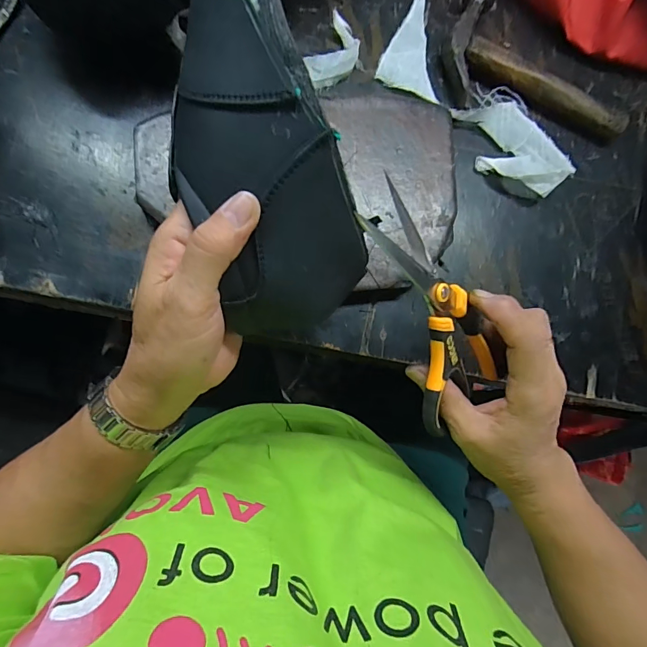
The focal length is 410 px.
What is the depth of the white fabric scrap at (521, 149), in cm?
38.1
